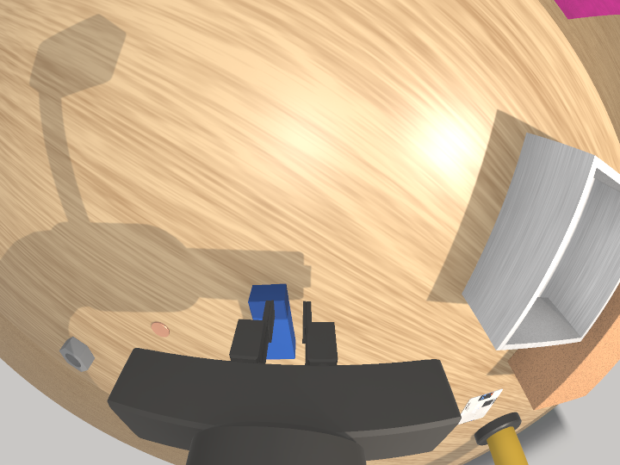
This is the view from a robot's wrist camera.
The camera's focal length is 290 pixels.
**Question:** What depth would a depth sensor at the camera report for the surface at <499, 166>? Tell me briefly.
**Answer:** I'd estimate 0.157 m.

**Question:** Depth to the box at <570, 362>, please. Tell me briefly.
**Answer:** Roughly 0.170 m from the viewpoint.

**Question:** So how far away from us is the surface at <112, 371> in this picture? Tell me briefly.
**Answer:** 0.265 m, roughly.

**Question:** Roughly how far is the surface at <471, 432> from the nut at <78, 352> in the actual scene? Tell me briefly.
**Answer:** Around 0.591 m, point to point.

**Question:** Tell which is farther away: the bin at <539, 244> or the nut at <78, 352>. Tell me briefly.
**Answer:** The nut is the more distant one.

